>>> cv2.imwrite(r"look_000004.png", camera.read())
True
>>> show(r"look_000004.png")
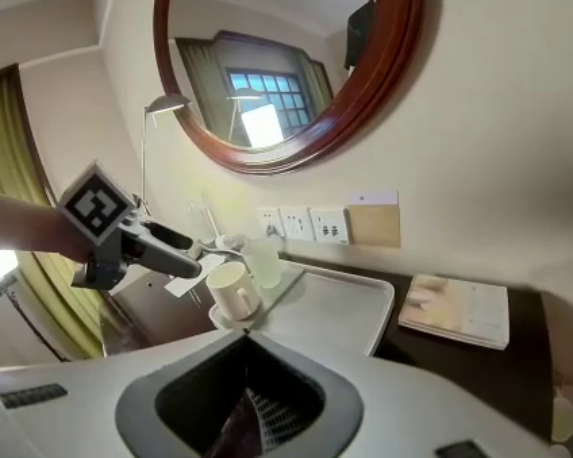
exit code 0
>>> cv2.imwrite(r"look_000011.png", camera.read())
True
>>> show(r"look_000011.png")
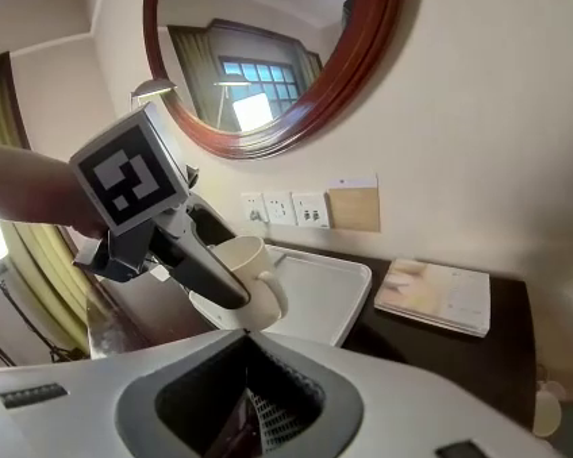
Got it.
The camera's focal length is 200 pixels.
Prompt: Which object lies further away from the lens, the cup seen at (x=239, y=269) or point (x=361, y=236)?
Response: Point (x=361, y=236).

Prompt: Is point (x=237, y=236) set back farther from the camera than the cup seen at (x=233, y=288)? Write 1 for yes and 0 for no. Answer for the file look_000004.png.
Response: 1

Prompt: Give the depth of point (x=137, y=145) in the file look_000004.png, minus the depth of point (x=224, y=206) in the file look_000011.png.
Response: 0.314 m.

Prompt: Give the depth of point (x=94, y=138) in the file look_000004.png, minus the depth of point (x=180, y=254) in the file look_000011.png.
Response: 0.712 m.

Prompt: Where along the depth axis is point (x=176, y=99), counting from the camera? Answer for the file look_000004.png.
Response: 0.384 m.

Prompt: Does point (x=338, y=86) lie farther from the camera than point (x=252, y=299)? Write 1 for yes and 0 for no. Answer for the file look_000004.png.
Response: 0

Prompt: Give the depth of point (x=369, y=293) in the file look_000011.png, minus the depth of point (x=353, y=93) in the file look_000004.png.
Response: 0.048 m.

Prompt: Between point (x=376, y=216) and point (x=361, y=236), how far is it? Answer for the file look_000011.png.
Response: 0.060 m.

